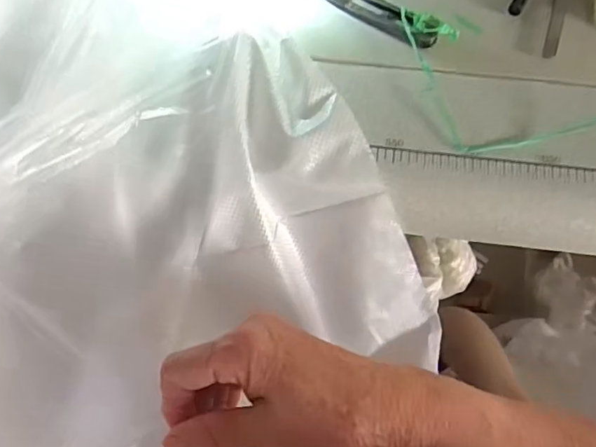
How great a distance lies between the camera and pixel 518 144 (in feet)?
1.185

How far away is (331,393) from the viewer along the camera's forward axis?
9.42 inches

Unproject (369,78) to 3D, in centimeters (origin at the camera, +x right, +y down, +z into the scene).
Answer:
(4.8, -9.5, 38.5)

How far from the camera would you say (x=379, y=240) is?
363mm

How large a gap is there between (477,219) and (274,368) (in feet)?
0.603

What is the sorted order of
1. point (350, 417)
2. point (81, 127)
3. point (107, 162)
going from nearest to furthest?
1. point (350, 417)
2. point (81, 127)
3. point (107, 162)

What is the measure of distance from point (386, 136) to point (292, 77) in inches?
2.82

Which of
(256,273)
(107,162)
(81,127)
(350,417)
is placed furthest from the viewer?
(256,273)

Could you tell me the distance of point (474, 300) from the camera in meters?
0.956

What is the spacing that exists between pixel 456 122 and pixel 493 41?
0.249 ft

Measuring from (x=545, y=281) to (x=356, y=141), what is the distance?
2.279 feet

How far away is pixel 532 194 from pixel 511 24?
0.432 ft

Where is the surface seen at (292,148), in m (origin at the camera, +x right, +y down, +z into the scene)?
(-0.003, -0.044, 0.338)

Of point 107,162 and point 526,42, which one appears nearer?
point 107,162

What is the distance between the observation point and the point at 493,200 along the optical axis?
353 mm

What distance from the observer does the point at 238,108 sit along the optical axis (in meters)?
0.343

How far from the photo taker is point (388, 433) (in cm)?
24.2

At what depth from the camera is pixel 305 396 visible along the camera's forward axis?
0.237 m

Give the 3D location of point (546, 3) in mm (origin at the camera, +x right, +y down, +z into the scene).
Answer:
(174, -152, 410)

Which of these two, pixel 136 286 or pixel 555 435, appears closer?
pixel 555 435

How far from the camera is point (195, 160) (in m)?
0.342

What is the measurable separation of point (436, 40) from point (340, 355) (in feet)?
0.797

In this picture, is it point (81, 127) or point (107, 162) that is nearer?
point (81, 127)
